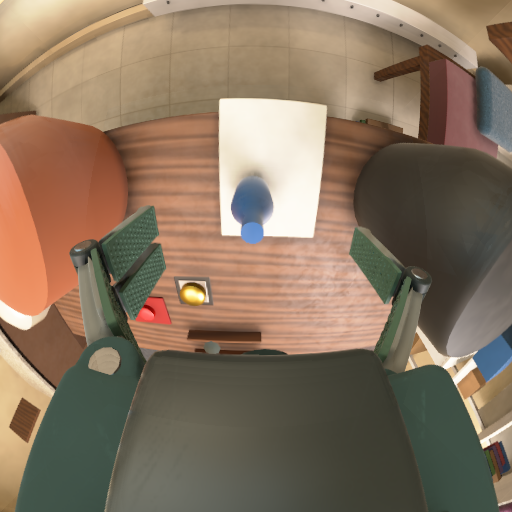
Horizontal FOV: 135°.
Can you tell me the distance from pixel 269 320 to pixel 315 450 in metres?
0.62

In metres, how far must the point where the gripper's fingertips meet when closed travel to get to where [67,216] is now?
0.26

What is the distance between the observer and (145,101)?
88.9 cm

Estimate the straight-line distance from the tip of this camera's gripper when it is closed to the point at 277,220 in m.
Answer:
0.28

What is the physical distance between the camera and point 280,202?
42.3cm

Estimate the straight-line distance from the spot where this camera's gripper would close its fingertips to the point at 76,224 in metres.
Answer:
0.26

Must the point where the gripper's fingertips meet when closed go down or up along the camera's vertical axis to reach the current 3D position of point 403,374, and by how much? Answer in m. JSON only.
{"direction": "down", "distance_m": 0.044}

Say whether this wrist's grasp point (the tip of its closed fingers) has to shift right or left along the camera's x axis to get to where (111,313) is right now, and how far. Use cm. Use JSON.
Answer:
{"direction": "left", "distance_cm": 4.7}

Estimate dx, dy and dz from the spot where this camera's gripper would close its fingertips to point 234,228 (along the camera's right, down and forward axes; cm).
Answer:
(-4.5, -4.3, 27.6)

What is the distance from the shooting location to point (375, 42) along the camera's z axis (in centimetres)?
68.4

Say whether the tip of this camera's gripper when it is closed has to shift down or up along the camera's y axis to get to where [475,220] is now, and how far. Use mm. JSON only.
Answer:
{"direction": "up", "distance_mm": 20}

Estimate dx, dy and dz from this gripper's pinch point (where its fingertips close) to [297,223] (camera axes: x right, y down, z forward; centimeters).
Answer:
(8.6, -5.4, 27.1)

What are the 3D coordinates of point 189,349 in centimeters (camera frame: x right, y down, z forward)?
(-23.1, 32.5, 68.7)

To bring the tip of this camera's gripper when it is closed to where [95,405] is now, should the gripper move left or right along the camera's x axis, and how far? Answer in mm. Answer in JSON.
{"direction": "left", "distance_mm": 35}

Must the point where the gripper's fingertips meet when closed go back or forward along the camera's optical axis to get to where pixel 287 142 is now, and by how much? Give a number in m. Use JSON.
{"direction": "forward", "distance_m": 0.187}

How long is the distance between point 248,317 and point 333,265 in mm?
275

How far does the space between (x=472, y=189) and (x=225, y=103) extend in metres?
0.39

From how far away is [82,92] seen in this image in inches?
30.66

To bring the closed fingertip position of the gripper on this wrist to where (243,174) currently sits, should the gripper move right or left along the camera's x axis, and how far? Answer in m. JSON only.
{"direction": "left", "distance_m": 0.024}

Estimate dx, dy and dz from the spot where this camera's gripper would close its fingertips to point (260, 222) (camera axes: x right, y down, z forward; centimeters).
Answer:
(0.5, -2.3, 6.6)
